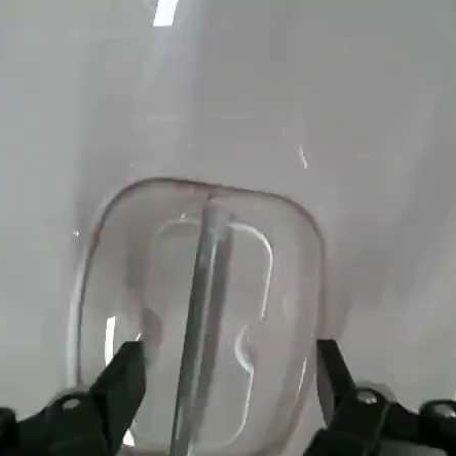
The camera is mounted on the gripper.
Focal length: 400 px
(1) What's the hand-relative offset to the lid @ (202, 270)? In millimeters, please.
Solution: 12 left, then 32 up, then 2 forward
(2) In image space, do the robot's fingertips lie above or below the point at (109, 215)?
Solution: below
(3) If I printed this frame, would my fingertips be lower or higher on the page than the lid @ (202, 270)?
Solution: lower
